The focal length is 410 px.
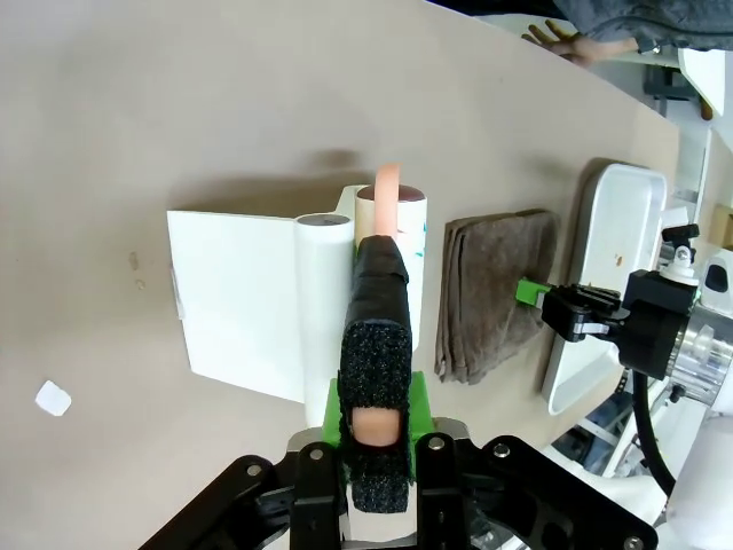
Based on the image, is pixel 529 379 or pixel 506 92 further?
pixel 529 379

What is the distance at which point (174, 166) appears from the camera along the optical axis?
0.651 feet

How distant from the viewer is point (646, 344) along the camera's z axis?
27.0 cm

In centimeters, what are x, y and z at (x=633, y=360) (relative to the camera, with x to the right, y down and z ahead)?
(20.6, 5.0, 28.2)

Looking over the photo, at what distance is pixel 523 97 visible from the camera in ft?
1.101

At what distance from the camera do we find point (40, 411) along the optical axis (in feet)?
0.625

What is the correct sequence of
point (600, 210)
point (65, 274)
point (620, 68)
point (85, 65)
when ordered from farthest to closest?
point (620, 68) > point (600, 210) > point (65, 274) > point (85, 65)

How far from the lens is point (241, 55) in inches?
7.67

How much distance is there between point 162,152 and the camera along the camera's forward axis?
192mm

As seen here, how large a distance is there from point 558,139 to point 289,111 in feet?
0.977

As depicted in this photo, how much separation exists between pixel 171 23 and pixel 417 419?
22.1cm

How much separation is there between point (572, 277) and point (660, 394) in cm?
230.2

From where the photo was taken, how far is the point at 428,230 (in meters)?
0.324

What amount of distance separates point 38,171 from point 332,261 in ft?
0.533

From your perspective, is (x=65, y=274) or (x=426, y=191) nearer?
(x=65, y=274)

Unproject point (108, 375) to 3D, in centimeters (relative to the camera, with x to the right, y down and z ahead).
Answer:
(-16.3, 4.8, 21.4)

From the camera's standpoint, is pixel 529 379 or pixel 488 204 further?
pixel 529 379

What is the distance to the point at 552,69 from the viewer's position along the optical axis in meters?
0.346

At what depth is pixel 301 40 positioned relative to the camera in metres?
0.210

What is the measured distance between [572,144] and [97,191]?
44.4 cm

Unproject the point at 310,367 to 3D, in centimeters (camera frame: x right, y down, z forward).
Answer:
(-3.0, 3.3, 19.0)

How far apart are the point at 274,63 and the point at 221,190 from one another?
8.0cm

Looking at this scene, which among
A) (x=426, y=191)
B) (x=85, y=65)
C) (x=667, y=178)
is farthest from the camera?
(x=667, y=178)
